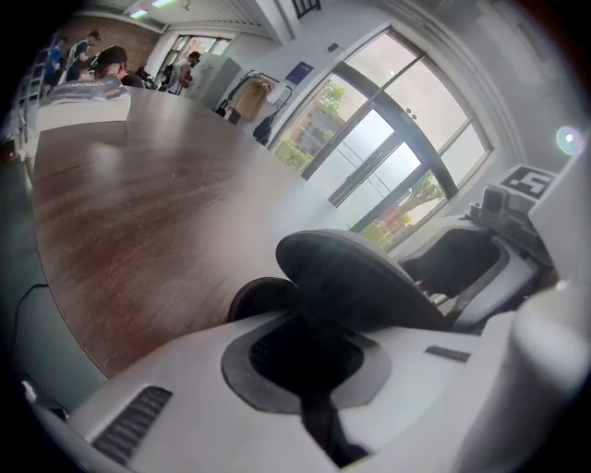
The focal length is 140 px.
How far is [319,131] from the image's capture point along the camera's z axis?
2260 mm

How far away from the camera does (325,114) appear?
6.848ft

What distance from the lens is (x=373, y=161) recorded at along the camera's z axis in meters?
2.28

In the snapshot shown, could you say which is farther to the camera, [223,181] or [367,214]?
[367,214]

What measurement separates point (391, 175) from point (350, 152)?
3.061 ft

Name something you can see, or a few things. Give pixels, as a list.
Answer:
- curved lid [355,278]

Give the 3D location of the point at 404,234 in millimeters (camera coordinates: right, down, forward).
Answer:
(2356, -84, 2680)

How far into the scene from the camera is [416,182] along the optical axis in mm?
2197

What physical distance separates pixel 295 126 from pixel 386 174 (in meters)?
2.02

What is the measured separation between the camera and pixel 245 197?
0.632ft

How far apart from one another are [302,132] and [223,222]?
9.861 ft

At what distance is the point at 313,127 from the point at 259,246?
300.7 centimetres

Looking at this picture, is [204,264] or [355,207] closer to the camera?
[204,264]

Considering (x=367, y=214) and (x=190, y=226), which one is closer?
(x=190, y=226)

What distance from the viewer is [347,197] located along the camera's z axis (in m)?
2.69

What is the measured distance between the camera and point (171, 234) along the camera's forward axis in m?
0.09

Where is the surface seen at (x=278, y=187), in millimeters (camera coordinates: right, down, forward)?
(-47, -117, 313)

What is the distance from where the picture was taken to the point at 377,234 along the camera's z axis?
2862mm
